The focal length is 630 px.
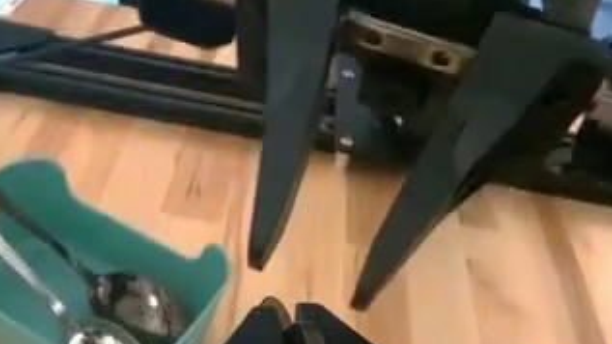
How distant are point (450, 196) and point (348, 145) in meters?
0.35

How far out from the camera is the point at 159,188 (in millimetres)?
449

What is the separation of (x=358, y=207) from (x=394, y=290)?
0.264 feet

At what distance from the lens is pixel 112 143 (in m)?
0.48

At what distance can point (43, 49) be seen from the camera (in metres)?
0.52

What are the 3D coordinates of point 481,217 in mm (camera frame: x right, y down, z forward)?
(133, 36, 495)

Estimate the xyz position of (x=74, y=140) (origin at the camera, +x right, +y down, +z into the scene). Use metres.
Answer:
(-0.180, -0.025, 0.472)

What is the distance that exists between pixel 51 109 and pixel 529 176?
0.39 meters

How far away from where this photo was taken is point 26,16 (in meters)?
0.60

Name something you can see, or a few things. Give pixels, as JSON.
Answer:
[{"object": "teal cup", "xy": [29, 333]}]

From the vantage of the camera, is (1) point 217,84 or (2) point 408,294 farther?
(1) point 217,84

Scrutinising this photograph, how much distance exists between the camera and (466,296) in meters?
0.43

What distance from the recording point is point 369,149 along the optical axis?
504 millimetres

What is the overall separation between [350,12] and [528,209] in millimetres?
369

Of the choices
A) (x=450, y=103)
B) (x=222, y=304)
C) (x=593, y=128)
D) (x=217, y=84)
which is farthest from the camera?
(x=217, y=84)

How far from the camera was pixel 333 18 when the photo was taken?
0.16 metres

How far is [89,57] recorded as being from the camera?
530 millimetres

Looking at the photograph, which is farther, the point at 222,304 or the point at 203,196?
the point at 203,196
